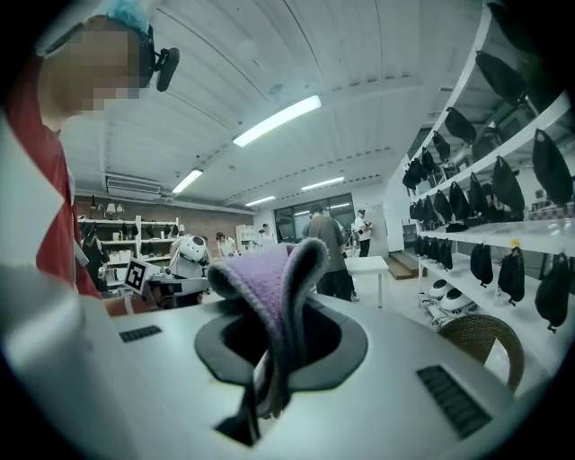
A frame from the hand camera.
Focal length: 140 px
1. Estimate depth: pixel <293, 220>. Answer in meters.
~5.059 meters
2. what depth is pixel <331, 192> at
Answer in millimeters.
~4775 millimeters
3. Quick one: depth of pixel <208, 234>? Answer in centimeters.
~444.7 centimeters
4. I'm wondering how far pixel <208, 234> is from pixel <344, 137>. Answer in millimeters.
~4906 millimeters
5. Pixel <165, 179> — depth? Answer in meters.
~2.559 meters
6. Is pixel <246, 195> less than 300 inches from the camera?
Yep
